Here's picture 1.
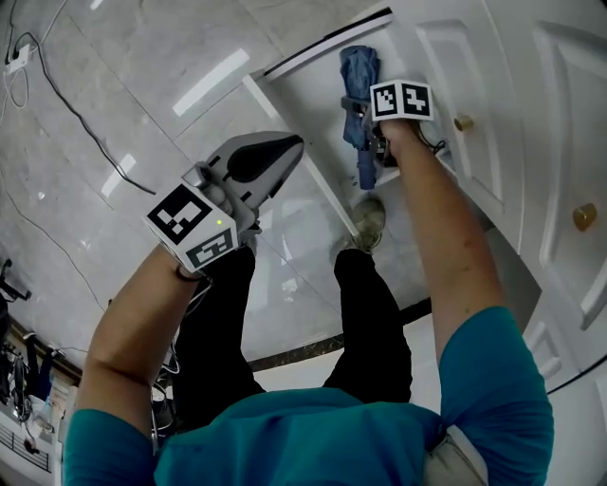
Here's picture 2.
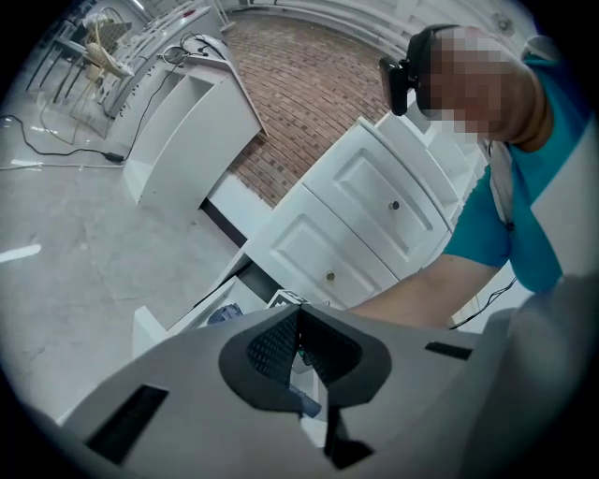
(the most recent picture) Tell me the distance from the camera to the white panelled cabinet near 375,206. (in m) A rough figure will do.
0.30
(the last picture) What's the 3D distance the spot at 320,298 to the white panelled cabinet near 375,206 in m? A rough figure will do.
0.26
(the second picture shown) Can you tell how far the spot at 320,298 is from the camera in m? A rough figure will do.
0.33
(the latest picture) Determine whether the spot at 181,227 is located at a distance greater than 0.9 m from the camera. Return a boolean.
False
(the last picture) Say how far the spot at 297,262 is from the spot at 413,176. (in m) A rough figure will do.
0.37
